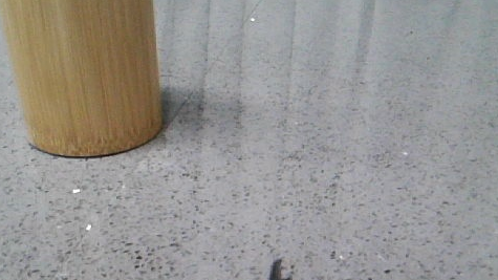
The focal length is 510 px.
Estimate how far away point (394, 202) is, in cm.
26.3
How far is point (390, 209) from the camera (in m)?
0.258
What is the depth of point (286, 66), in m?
0.435
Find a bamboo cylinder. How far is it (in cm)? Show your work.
Pixel: (81, 43)
Edges: (9, 52), (155, 40)
Apparent size = sqrt((155 - 9)^2 + (52 - 40)^2) = 146 px
True size: about 7.6 cm
Distance from the camera = focal length * true size / apparent size = 510 * 7.6 / 146 = 26.5 cm
